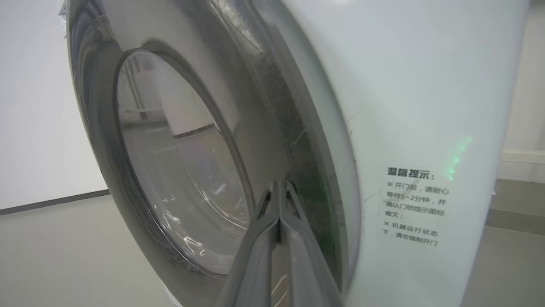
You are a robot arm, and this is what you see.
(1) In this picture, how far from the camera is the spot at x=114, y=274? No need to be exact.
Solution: It's about 78 cm away.
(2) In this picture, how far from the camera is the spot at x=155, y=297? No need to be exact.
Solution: It's about 67 cm away.
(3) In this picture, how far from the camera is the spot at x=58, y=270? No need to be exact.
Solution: It's about 84 cm away.
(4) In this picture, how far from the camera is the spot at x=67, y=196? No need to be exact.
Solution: It's about 137 cm away.
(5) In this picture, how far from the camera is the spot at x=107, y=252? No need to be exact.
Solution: It's about 91 cm away.
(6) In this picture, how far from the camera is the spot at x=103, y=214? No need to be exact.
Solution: It's about 123 cm away.
